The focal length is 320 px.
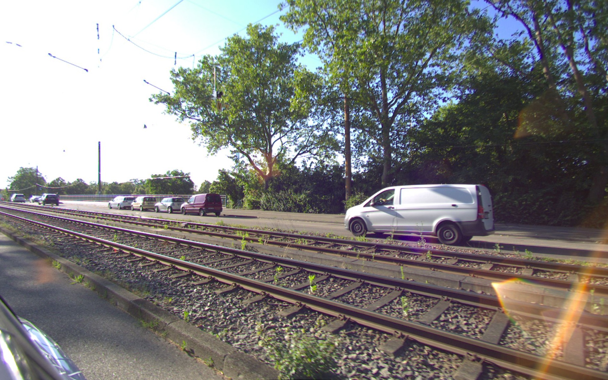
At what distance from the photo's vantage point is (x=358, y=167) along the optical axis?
92.6 feet

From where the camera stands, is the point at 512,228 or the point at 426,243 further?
the point at 426,243

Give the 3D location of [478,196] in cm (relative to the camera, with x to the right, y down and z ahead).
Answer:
(529, 23, 933)

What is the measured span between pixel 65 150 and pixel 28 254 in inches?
1878

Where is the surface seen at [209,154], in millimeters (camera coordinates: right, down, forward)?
(-9412, -3532, 33267)

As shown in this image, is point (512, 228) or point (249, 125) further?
point (249, 125)

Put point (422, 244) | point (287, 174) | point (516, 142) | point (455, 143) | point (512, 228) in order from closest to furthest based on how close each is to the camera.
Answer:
1. point (512, 228)
2. point (422, 244)
3. point (516, 142)
4. point (455, 143)
5. point (287, 174)

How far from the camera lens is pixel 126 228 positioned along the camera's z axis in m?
13.0

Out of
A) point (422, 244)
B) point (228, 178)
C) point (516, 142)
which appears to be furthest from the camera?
point (228, 178)

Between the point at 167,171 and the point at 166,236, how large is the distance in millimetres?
48541

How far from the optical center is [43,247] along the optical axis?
26.5 feet

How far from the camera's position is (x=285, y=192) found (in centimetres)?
2837

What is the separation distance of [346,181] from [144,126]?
1862cm

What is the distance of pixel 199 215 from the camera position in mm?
24867

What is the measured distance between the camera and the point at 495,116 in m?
17.0

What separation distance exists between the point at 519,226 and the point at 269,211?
2212cm

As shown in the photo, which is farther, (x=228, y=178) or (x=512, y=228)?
(x=228, y=178)

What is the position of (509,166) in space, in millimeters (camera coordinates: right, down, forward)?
(11136, -1139, 16737)

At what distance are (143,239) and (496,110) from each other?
18647 mm

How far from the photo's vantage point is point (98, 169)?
60766 millimetres

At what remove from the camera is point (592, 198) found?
54.4 ft

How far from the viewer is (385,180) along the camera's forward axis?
21870 millimetres

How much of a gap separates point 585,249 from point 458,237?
382 centimetres
